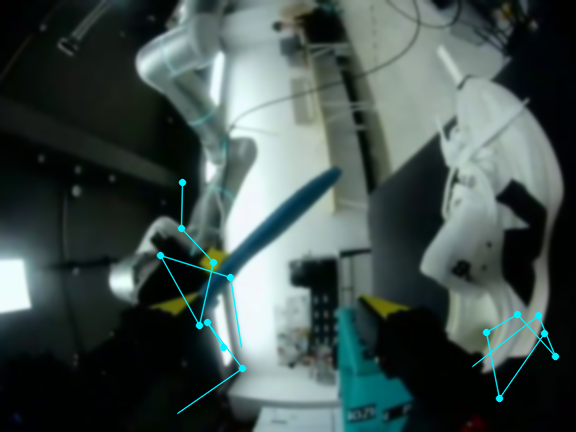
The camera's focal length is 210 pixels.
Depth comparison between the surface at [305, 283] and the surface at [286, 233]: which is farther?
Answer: The surface at [286, 233].
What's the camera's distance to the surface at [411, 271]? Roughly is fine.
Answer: Approx. 0.4 metres.
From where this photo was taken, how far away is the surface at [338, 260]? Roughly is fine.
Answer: Approx. 2.7 metres.
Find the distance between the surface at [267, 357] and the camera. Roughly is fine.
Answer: Approx. 3.1 metres.
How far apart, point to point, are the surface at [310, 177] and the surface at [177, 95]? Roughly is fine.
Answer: Approx. 2.9 metres.
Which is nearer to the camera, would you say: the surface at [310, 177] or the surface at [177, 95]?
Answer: The surface at [177, 95].
